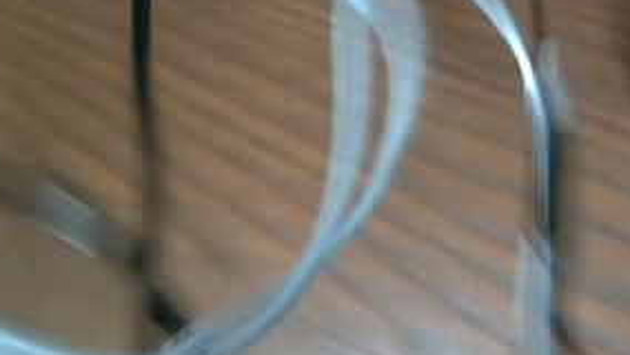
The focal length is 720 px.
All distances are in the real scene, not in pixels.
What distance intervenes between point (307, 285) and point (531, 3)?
0.11m

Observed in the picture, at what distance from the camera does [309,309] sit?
242 mm

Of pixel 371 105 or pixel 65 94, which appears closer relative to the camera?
pixel 371 105

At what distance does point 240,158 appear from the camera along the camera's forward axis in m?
0.26

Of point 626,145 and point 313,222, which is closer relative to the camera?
point 626,145

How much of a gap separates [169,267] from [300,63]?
0.09 meters

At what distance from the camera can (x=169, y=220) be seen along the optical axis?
27.2 centimetres

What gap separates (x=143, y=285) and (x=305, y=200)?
0.08 metres

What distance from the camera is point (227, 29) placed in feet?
0.88

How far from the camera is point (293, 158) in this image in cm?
25.0

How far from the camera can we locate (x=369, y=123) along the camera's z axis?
23.8cm

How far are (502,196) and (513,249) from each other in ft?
0.05

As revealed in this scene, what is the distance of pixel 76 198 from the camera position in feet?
0.97

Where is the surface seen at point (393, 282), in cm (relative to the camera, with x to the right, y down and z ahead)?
(2.5, 3.4, 22.9)

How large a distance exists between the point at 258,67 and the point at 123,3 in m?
0.07

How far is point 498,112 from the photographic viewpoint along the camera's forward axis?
0.22 meters

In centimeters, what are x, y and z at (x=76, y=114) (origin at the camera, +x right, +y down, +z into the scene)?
(-10.0, -2.6, 30.0)

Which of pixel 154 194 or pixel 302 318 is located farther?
pixel 154 194

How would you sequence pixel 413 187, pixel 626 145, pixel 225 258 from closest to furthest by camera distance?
pixel 626 145, pixel 413 187, pixel 225 258

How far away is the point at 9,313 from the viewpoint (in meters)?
0.31

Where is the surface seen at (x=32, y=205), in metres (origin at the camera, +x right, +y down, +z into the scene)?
(-0.124, 0.012, 0.308)

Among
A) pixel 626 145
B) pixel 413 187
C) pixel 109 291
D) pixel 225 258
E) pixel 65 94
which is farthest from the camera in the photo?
pixel 65 94

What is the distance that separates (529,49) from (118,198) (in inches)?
6.41
